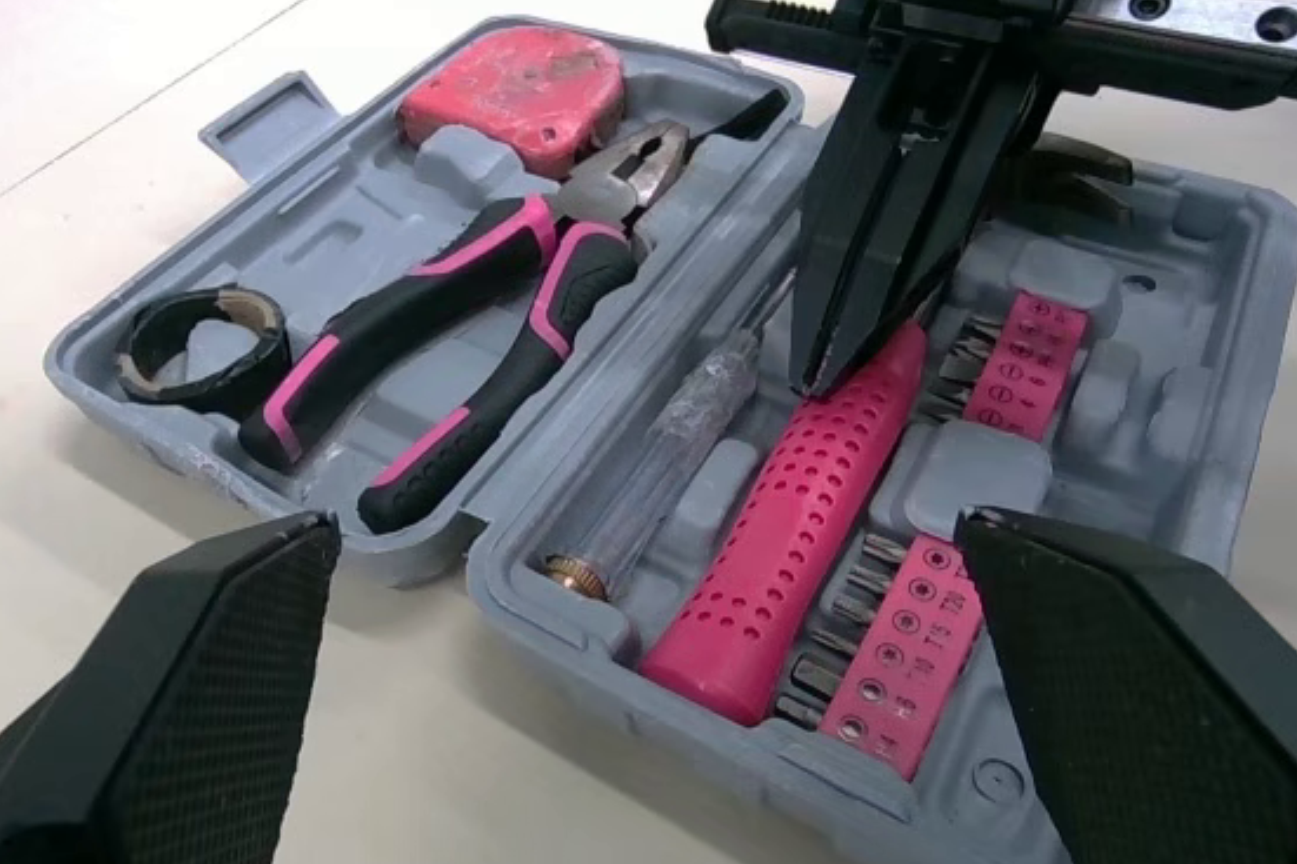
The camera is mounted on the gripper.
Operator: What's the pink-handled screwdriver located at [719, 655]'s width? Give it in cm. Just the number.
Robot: 2
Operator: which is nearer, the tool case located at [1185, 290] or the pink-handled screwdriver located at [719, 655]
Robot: pink-handled screwdriver
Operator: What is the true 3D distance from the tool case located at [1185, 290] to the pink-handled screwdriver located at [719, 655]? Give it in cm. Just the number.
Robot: 16
